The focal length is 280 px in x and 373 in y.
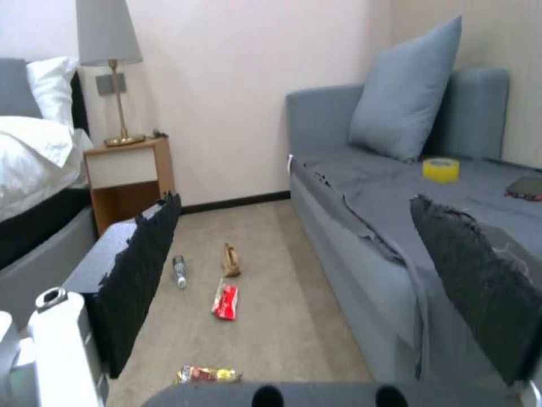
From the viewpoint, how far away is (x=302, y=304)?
41.04 inches

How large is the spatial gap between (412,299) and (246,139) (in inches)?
61.53

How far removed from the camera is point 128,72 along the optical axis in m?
1.780

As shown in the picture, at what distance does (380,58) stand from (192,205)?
1429mm

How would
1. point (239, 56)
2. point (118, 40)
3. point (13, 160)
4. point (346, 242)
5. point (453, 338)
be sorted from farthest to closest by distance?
point (239, 56)
point (118, 40)
point (13, 160)
point (346, 242)
point (453, 338)

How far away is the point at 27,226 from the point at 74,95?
841 mm

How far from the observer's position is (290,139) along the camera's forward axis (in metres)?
1.821

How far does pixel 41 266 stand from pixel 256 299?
3.034 ft

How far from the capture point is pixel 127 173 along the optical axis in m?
1.570

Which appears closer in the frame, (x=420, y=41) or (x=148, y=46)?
(x=420, y=41)

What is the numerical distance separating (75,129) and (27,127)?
52.1 centimetres

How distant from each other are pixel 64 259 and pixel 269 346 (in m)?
1.066

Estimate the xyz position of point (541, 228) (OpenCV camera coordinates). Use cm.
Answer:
(62.8, 4.1, 63.8)

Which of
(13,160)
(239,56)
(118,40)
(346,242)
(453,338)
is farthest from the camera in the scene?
(239,56)

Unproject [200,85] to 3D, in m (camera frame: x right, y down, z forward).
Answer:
(-0.483, -0.601, 1.847)

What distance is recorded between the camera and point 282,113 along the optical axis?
6.375ft

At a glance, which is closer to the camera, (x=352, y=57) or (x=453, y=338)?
(x=453, y=338)

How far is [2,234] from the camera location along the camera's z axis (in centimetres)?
102.6

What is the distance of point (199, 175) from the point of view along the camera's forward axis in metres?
1.957

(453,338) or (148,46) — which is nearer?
(453,338)

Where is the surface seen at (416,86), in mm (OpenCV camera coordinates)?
(660, -405, 1245)

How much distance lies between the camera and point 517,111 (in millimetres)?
1090

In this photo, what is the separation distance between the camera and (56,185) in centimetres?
129.3
